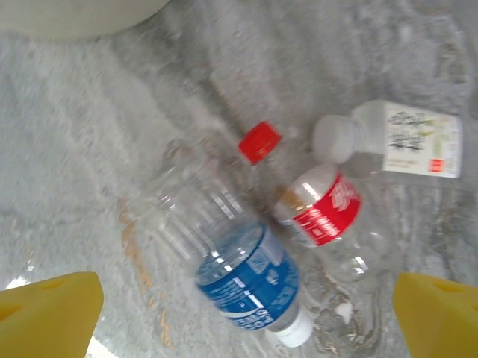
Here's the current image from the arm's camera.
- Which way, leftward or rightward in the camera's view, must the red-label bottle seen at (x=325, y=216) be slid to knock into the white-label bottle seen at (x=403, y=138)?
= rightward
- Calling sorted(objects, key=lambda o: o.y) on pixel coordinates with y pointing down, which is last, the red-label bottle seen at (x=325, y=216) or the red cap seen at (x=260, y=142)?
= the red-label bottle
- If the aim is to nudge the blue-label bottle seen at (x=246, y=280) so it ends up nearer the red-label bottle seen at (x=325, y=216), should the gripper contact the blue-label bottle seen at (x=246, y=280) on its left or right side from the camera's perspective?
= left
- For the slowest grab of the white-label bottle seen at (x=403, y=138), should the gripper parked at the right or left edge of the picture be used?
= left
